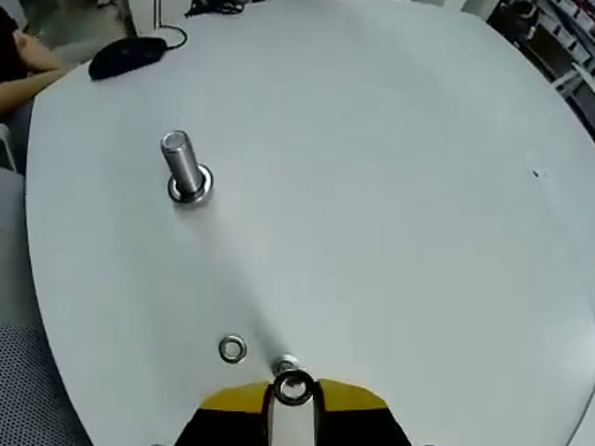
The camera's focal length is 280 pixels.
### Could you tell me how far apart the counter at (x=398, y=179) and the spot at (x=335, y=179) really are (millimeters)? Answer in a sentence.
The direct distance between the counter at (x=398, y=179) and the spot at (x=335, y=179) works out to 63 mm.

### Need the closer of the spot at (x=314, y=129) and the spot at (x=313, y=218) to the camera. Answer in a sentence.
Depth-wise, of the spot at (x=314, y=129) and the spot at (x=313, y=218), the nearer is the spot at (x=313, y=218).

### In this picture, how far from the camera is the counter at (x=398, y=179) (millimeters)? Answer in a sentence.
The counter at (x=398, y=179) lies at roughly 253 mm from the camera.

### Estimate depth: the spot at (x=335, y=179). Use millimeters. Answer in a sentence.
From the look of it, the spot at (x=335, y=179) is 243 mm from the camera.

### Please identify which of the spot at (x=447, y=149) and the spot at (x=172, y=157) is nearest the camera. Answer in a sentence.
Depth-wise, of the spot at (x=447, y=149) and the spot at (x=172, y=157), the nearer is the spot at (x=172, y=157).

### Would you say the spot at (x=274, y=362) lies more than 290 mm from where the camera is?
no

